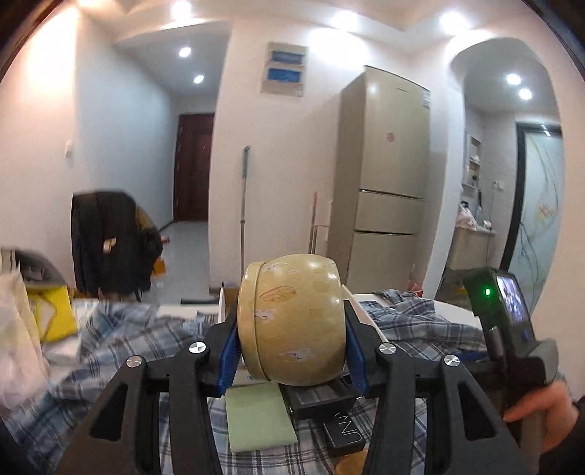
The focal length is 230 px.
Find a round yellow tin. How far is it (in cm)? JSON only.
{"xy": [290, 322], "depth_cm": 8.5}
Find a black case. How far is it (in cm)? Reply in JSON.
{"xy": [321, 402], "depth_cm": 19.6}
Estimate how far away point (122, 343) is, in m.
0.23
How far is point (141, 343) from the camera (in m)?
0.25
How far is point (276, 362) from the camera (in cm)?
8.5
